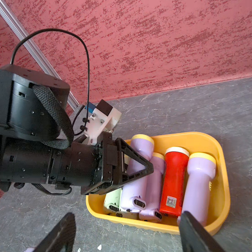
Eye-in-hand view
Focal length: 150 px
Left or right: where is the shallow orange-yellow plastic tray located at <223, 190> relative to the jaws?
Right.
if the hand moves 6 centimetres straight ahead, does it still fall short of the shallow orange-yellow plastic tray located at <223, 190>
Yes.
